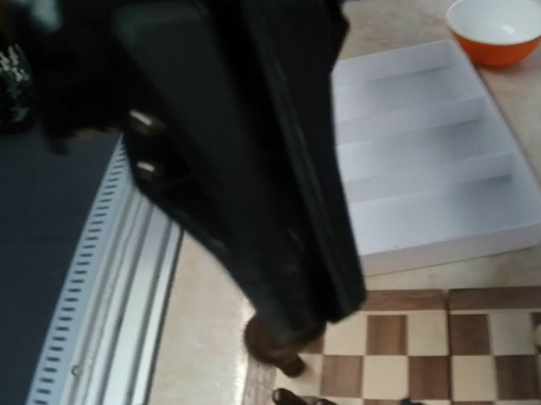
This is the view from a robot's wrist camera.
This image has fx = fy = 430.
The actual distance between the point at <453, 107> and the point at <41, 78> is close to 400mm.
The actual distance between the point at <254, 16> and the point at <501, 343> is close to 272mm.
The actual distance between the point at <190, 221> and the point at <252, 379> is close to 225mm.
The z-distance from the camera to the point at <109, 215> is 486mm.
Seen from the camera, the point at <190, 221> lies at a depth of 114mm.
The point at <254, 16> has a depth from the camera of 91mm.
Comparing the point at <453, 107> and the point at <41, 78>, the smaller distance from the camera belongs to the point at <41, 78>.
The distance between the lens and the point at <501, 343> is 262mm.
